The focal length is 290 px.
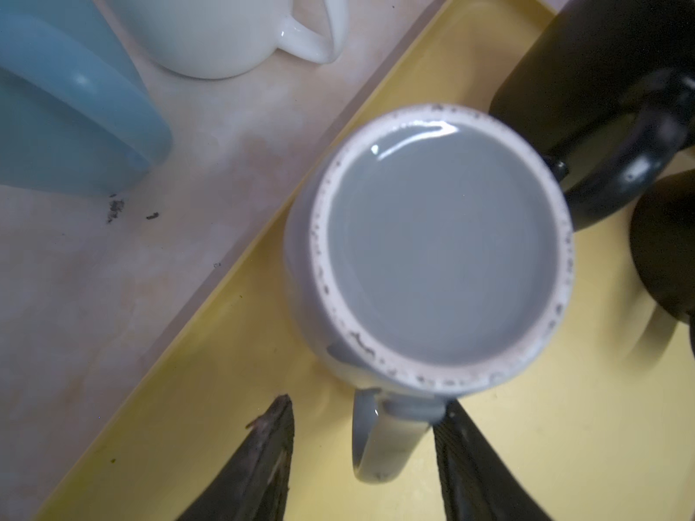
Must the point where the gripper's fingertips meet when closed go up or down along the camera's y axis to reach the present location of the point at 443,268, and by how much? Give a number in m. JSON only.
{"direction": "up", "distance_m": 0.045}

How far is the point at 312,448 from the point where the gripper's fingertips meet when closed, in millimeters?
62

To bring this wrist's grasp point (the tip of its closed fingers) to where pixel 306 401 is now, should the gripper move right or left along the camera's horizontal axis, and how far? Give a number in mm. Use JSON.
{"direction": "left", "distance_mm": 24}

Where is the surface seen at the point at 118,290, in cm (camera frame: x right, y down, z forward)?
(-11.0, 1.3, 14.6)

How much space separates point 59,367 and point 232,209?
0.332ft

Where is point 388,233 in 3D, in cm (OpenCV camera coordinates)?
(0.9, -0.6, 6.4)

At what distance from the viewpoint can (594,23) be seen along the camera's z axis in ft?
0.333

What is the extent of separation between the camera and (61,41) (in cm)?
6.7

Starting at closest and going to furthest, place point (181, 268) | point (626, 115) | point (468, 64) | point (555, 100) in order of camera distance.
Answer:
point (626, 115), point (555, 100), point (181, 268), point (468, 64)

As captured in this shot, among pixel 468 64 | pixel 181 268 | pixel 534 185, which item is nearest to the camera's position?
pixel 534 185

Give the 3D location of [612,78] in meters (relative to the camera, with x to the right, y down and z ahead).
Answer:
(0.098, -0.063, 0.100)

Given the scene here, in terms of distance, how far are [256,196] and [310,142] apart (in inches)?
1.60

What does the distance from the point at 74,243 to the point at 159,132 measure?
0.098m

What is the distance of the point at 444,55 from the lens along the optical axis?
0.562 ft

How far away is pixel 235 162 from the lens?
157mm

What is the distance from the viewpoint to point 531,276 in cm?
5.9

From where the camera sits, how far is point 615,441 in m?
0.152

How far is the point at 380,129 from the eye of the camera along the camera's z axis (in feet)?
0.200

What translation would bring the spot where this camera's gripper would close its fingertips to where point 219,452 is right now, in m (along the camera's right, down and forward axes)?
(-0.063, 0.036, 0.043)

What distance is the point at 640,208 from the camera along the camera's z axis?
0.550 feet

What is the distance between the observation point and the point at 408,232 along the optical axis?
6.4cm

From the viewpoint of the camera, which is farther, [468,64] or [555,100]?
[468,64]

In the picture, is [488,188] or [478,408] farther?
[478,408]

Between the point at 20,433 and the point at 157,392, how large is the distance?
0.058 meters

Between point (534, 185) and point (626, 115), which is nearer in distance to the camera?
point (534, 185)

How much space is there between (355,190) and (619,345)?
18.9 cm

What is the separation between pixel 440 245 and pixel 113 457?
167 millimetres
